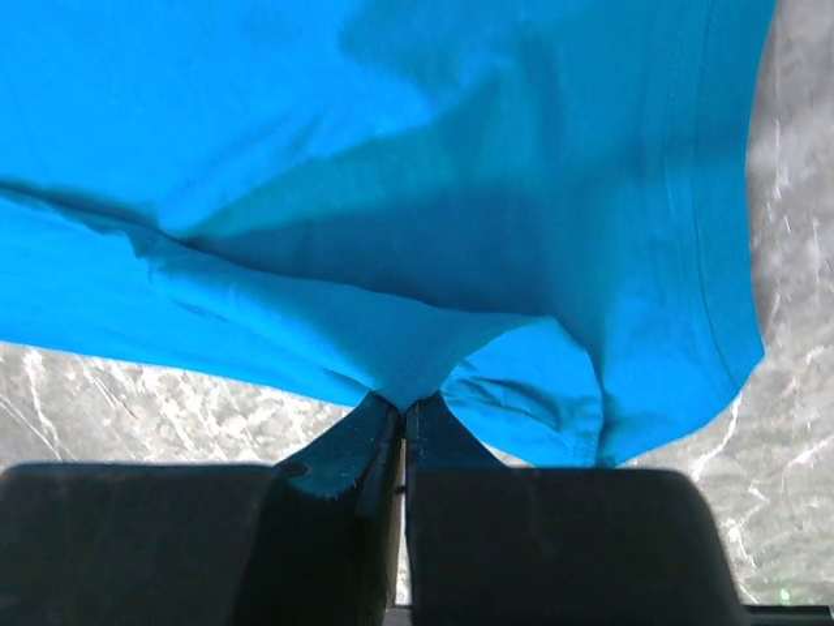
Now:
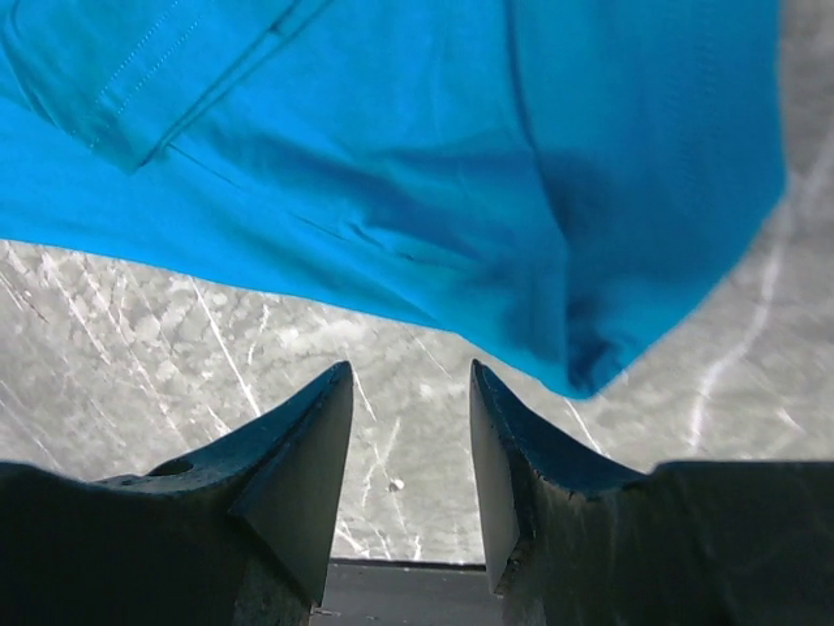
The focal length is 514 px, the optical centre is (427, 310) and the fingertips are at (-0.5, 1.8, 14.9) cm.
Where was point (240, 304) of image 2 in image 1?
[321, 410]
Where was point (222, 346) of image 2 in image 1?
[301, 439]
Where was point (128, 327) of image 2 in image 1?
[215, 424]
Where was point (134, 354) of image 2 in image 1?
[217, 443]
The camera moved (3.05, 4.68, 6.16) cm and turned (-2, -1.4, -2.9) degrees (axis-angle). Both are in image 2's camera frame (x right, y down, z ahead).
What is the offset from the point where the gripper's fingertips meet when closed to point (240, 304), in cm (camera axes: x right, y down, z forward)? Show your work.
In image 1: (321, 410)
Lens distortion: small
With the camera's turn undone = (321, 410) rotated by (2, 1.4, 2.9) degrees = (330, 386)
Shift in x = 330 - 240 = 90 px
Pixels from centre = 330 - 427 = -97 px
Depth = (focal length * move right - pixels from centre * move ahead) / shift = (514 * 3.05 - (-97) * 6.16) / 90 = (1567.7 - (-597.52)) / 90 = 2165.22 / 90 = 24.1 cm
Right of the camera = (x - centre x) * depth / focal length = (240 - 427) * 24.1 / 514 = -8.8 cm
Down from the camera = (y - centre y) * depth / focal length = (304 - 310) * 24.1 / 514 = -0.3 cm
From the fingertips = (right, down, depth) - fingertips = (-8.8, -0.3, 24.1) - (-0.5, 1.8, 14.9) = (-8.3, -2.1, 9.2) cm
Between the fingers? no
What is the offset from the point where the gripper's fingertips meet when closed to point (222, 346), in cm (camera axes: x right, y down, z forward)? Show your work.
In image 1: (301, 439)
Lens distortion: small
With the camera's turn undone = (301, 439) rotated by (2, 1.4, 2.9) degrees = (309, 413)
Shift in x = 309 - 222 = 87 px
Pixels from centre = 309 - 427 = -118 px
Depth = (focal length * move right - pixels from centre * move ahead) / shift = (514 * 3.05 - (-118) * 6.16) / 87 = (1567.7 - (-726.88)) / 87 = 2294.58 / 87 = 26.4 cm
Right of the camera = (x - centre x) * depth / focal length = (222 - 427) * 26.4 / 514 = -10.5 cm
Down from the camera = (y - centre y) * depth / focal length = (346 - 310) * 26.4 / 514 = 1.8 cm
From the fingertips = (right, down, depth) - fingertips = (-10.5, 1.8, 26.4) - (-0.5, 1.8, 14.9) = (-10.0, 0.0, 11.5) cm
Between the fingers? no
